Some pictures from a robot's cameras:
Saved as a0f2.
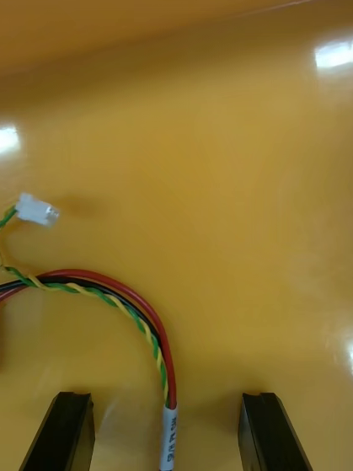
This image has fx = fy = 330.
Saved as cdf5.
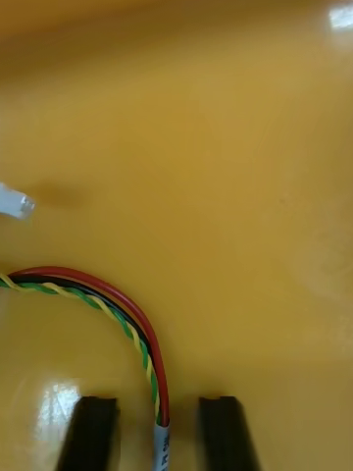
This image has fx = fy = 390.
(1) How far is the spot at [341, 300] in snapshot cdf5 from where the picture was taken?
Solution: 9.6 cm
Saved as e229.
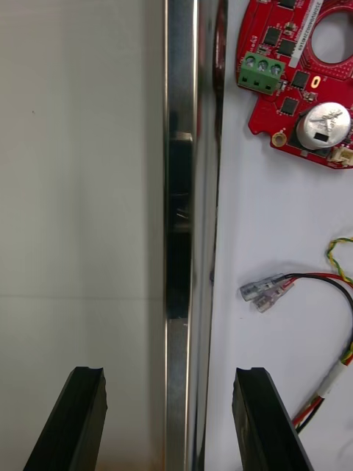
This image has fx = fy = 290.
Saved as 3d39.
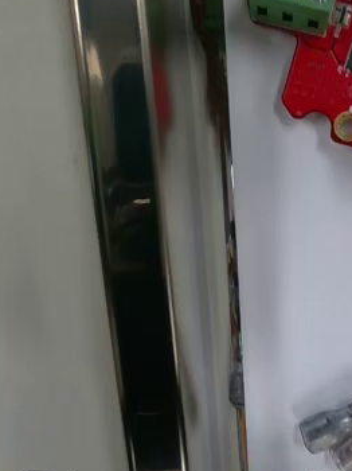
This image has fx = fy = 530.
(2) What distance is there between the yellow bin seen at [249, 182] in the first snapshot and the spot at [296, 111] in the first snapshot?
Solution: 2.0 cm
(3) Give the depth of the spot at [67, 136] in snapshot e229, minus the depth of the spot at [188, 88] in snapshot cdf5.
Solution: 5.4 cm
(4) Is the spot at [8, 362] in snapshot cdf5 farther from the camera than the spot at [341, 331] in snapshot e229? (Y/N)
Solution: N
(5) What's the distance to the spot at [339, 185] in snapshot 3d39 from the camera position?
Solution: 11.4 cm
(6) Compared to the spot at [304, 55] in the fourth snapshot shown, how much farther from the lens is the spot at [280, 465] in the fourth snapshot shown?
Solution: 2.7 cm
